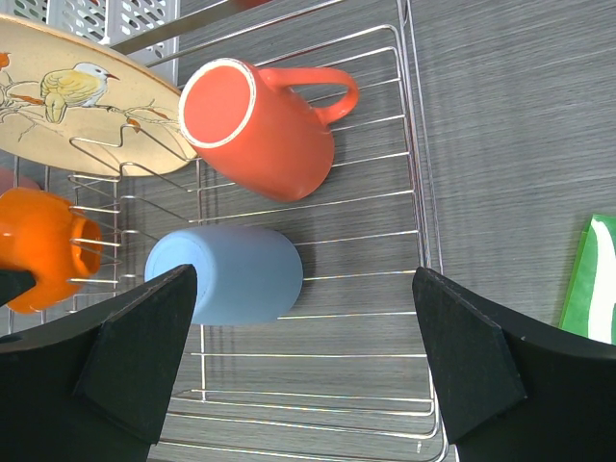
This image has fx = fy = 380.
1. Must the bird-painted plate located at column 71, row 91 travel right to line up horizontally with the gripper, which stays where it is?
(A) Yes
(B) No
(A) Yes
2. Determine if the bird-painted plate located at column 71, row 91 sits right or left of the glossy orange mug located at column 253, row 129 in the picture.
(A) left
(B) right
(A) left
